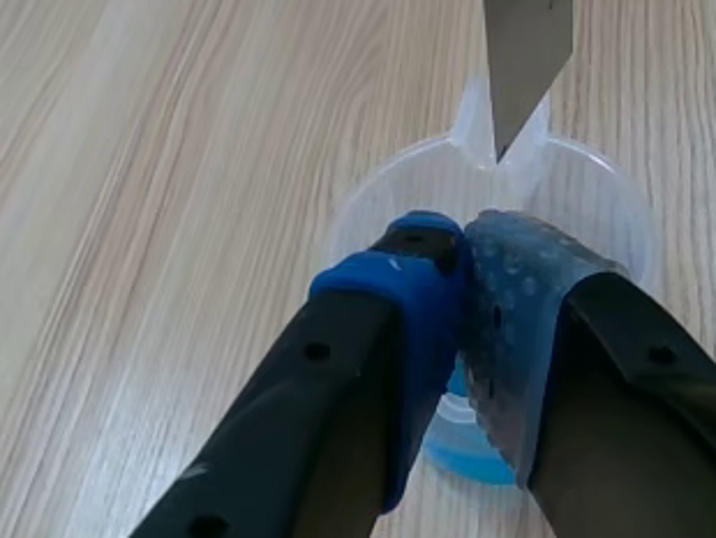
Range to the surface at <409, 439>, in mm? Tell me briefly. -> From the lens, the surface at <409, 439> is about 113 millimetres away.
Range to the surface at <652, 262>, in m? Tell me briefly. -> Looking through the camera, the surface at <652, 262> is about 0.238 metres away.
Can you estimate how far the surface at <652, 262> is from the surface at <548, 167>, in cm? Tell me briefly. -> The real-world distance between the surface at <548, 167> and the surface at <652, 262> is approximately 5.9 centimetres.
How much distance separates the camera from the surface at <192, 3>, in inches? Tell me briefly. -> The distance between the lens and the surface at <192, 3> is 20.3 inches.
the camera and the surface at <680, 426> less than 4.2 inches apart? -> Yes
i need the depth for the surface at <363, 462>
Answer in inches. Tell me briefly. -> The surface at <363, 462> lies at roughly 3.8 inches from the camera.
